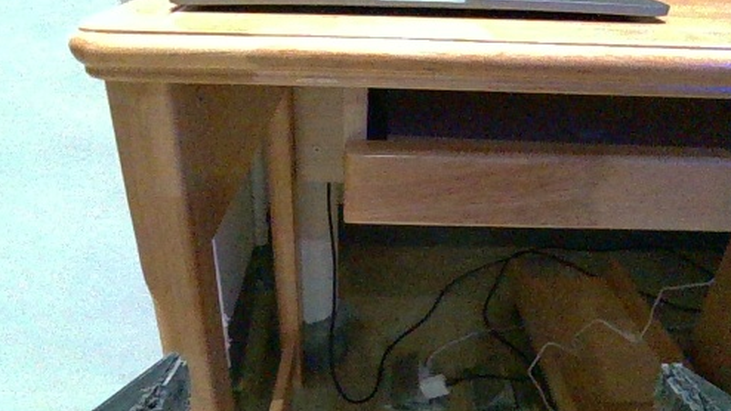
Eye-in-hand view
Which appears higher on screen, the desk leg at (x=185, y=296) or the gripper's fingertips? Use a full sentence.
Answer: The desk leg at (x=185, y=296) is higher in the picture.
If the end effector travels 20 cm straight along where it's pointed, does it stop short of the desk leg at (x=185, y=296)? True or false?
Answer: True.
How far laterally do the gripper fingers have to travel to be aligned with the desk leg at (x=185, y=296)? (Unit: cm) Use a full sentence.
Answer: To line the gripper up with the desk leg at (x=185, y=296), it needs to move 13.1 cm left.
